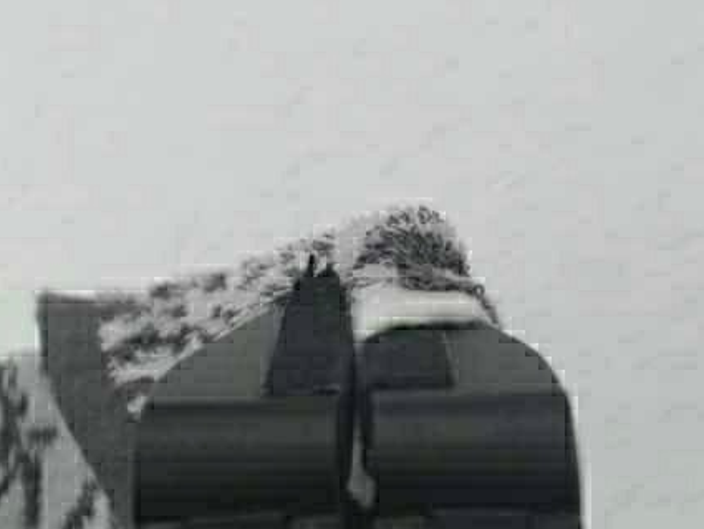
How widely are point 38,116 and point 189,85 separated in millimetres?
57

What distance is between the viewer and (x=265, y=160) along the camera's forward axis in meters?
0.390

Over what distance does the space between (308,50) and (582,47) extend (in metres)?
0.101

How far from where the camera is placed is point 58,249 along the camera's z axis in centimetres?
38.9

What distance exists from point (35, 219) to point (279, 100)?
0.324 feet

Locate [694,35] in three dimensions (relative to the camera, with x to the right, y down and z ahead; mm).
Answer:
(120, -80, 364)

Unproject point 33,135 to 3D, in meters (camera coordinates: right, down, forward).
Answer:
(-0.118, -0.048, 0.401)

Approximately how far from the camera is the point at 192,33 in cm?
40.4

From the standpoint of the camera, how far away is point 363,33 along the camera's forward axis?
0.394m

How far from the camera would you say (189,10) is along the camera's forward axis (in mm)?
405

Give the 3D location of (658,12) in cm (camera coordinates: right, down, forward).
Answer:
(10.8, -8.9, 36.9)

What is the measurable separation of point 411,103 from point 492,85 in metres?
0.030

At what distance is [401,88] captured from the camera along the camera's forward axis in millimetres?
386

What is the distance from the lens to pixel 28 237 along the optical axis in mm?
392

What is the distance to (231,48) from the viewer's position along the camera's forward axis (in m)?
0.402

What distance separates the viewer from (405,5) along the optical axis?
39.3cm

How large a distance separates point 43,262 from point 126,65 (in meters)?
0.081

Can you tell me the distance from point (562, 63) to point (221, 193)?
0.432 feet
